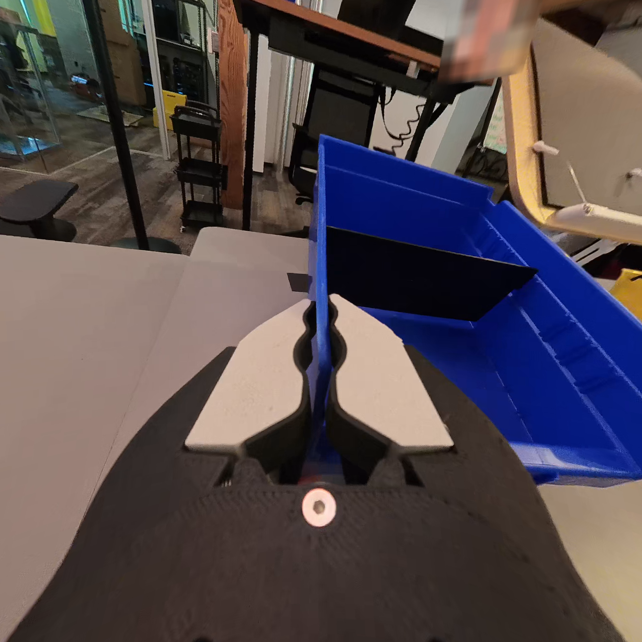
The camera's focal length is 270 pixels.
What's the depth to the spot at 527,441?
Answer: 207 mm
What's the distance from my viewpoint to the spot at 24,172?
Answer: 2141 mm
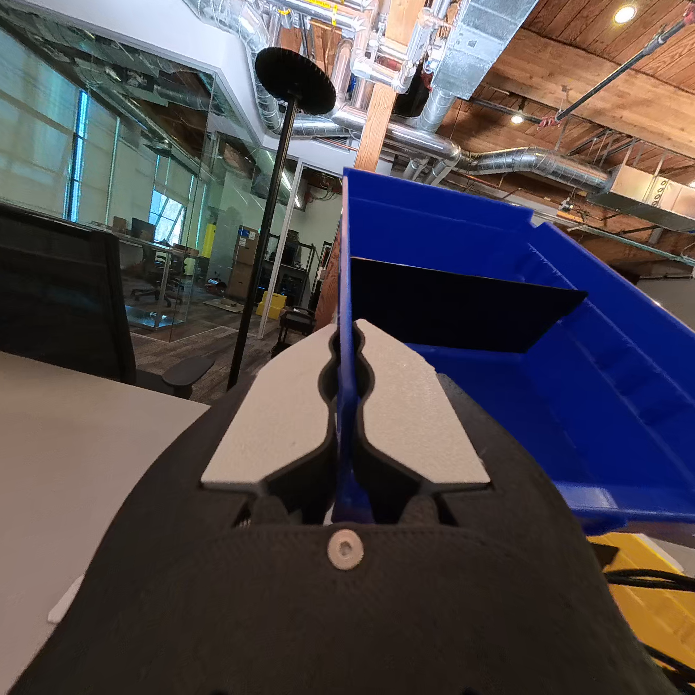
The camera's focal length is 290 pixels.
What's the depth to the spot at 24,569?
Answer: 273 mm
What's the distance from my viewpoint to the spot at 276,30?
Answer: 2695 mm
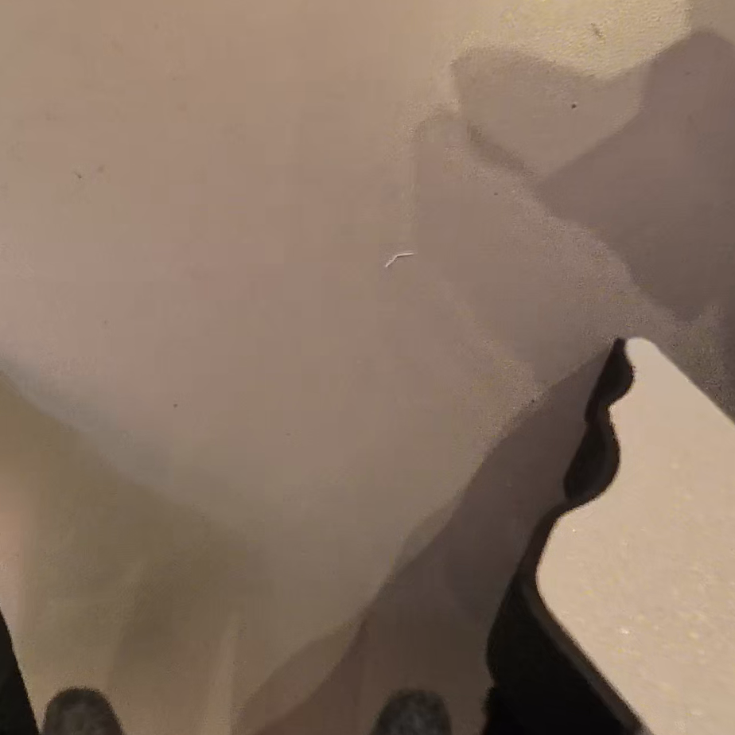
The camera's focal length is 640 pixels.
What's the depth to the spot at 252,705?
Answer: 126 mm
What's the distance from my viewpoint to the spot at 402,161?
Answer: 140 mm
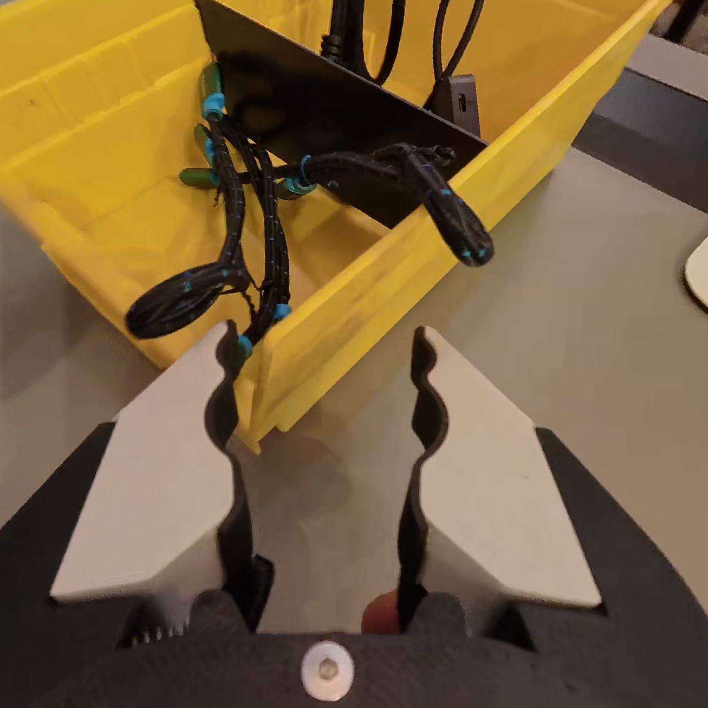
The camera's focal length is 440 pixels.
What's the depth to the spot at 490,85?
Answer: 301 mm
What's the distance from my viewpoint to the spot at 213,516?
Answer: 69 mm
